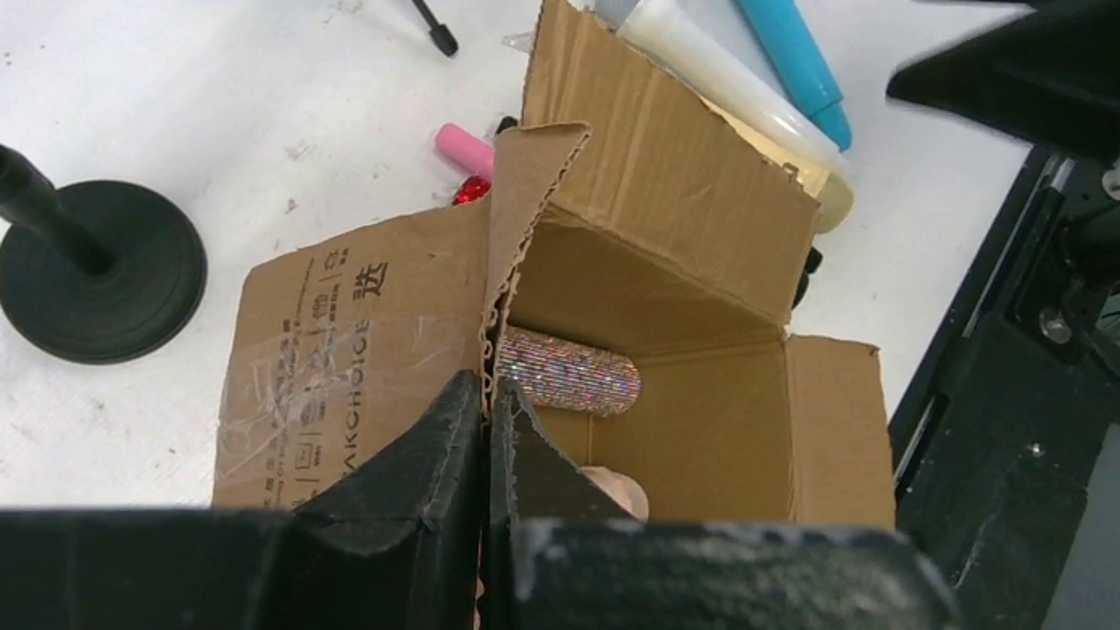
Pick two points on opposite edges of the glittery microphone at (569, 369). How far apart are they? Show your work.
Actual size ≈ 3.7 cm
Endpoints: (559, 408), (576, 344)
Size in pixels = √((576 − 559)² + (408 − 344)²) = 66 px
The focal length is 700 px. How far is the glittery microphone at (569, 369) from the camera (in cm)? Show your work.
Depth = focal length × actual size / size in pixels = 700 × 3.7 / 66 = 39.2 cm
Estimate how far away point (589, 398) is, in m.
0.400
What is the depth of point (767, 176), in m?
0.302
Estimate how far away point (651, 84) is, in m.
0.241
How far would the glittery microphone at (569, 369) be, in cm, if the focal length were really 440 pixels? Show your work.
Depth = focal length × actual size / size in pixels = 440 × 3.7 / 66 = 24.7 cm
